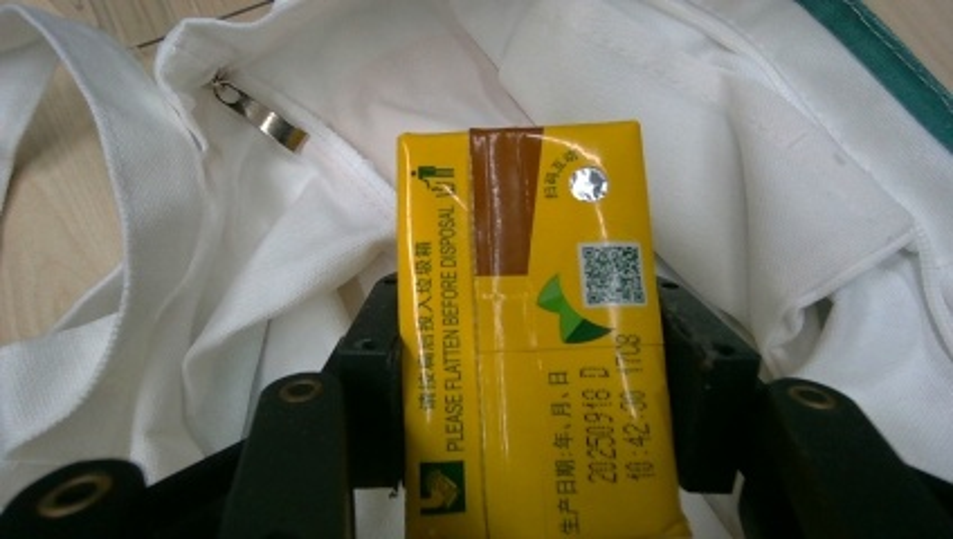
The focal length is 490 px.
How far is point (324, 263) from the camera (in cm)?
14.2
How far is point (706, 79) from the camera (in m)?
0.163
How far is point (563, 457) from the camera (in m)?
0.072
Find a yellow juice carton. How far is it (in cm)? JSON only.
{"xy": [540, 461], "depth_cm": 7.2}
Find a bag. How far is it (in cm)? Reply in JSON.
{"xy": [803, 174], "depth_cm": 13.8}
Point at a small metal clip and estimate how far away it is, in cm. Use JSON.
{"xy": [259, 115], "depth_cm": 16.7}
